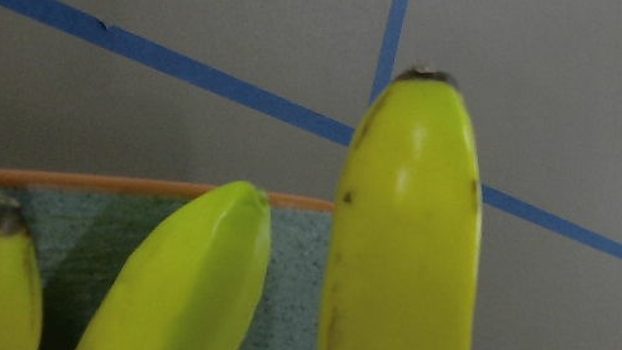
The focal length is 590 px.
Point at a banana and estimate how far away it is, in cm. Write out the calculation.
Position in the image: (398, 284)
Edges: (333, 226), (480, 240)
Size in pixels = √((480 - 333)² + (240 - 226)²) = 148 px
True size ≈ 3.3 cm
Distance = focal length × true size / size in pixels = 590 × 3.3 / 148 = 13.2 cm
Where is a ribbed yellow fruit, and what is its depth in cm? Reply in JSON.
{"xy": [168, 327], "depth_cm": 13.8}
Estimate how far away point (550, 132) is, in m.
0.381
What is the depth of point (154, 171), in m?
0.229
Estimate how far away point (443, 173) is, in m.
0.130
